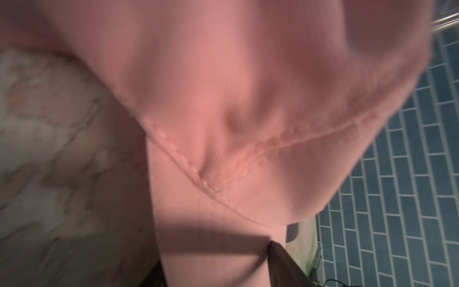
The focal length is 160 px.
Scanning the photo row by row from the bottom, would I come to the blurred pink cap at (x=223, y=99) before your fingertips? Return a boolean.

False

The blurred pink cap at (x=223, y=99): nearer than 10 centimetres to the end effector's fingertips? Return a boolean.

True

